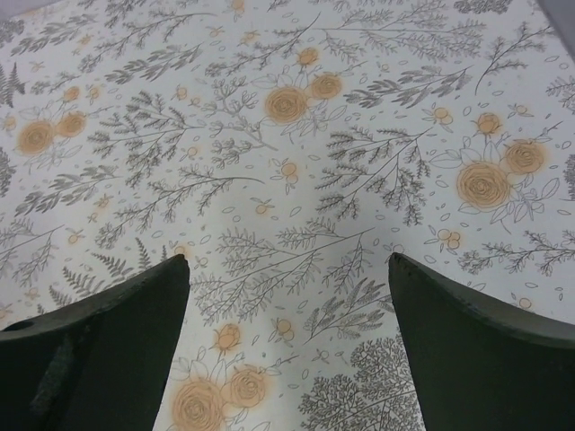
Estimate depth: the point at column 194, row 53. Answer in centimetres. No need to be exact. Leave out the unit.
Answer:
36
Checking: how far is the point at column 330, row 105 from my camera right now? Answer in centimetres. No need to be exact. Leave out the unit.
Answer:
32
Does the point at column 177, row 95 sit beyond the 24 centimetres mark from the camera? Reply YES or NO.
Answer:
YES
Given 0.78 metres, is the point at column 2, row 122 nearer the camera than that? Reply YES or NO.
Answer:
YES
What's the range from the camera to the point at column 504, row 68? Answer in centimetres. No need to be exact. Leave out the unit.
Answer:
30
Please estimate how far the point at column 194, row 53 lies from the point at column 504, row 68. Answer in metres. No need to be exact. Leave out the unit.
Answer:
0.29
